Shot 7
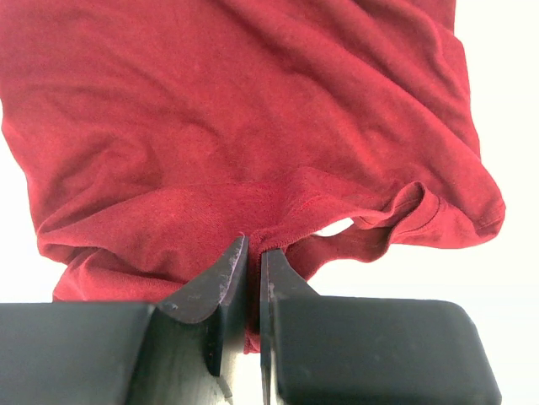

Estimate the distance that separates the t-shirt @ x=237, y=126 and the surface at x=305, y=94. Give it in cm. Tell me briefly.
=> Around 5.9cm, point to point.
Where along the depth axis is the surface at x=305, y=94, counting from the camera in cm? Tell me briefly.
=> 25.1cm.
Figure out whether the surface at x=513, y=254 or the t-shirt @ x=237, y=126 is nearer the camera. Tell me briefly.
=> Going with the t-shirt @ x=237, y=126.
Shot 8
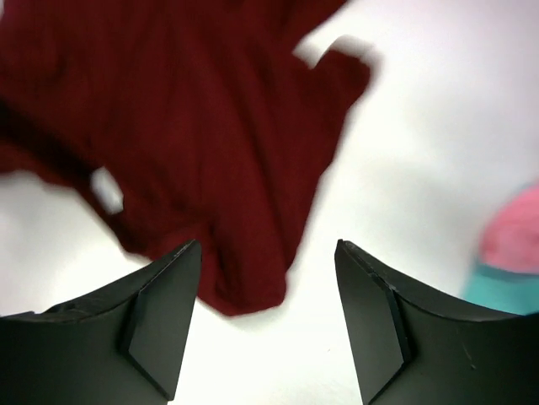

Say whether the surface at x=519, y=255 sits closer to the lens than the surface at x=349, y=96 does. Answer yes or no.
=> Yes
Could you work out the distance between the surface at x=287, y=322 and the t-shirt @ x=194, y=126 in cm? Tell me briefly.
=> Around 20.2cm, point to point.
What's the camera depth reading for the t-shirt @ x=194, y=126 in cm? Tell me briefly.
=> The depth is 31.3cm.
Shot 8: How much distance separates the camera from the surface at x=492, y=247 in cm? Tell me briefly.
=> About 29.0cm from the camera.
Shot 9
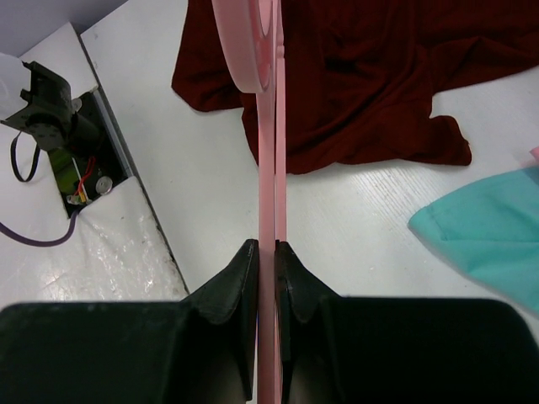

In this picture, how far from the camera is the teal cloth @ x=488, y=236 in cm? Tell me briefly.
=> The teal cloth @ x=488, y=236 sits about 36.0cm away.
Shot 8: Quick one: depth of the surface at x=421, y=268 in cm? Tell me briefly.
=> The camera is 31.0cm from the surface at x=421, y=268.
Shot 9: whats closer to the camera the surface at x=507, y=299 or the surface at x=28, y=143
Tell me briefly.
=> Going with the surface at x=507, y=299.
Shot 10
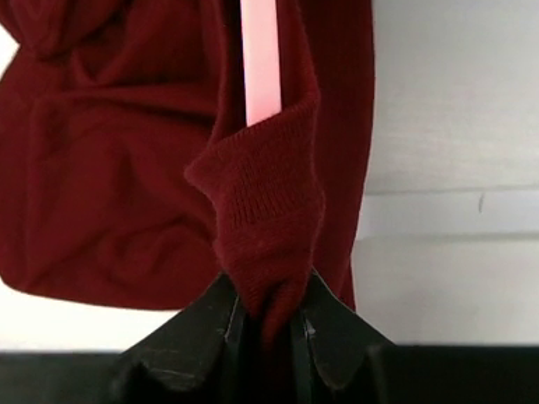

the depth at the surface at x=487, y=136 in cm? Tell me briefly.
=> The depth is 36.9cm.
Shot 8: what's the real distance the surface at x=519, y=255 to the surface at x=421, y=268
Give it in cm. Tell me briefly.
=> Best guess: 7.9cm.
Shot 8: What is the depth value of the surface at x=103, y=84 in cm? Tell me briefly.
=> Close to 34.4cm.
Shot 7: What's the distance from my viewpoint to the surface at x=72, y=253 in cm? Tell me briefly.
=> Somewhere near 22.8cm.
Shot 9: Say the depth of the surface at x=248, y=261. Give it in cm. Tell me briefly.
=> 11.5cm, roughly.
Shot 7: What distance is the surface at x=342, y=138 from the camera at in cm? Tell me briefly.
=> It's 25.6cm away.
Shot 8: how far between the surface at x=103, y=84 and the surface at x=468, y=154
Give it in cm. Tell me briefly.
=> I get 38.0cm.
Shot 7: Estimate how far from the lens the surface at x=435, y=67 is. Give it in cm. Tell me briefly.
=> Roughly 25.1cm.
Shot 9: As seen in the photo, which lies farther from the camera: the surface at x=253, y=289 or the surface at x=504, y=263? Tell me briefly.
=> The surface at x=504, y=263 lies farther out.
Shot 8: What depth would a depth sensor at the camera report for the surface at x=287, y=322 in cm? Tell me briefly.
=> 30.6cm, roughly.
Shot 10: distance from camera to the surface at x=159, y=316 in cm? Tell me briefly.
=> About 40.4cm.
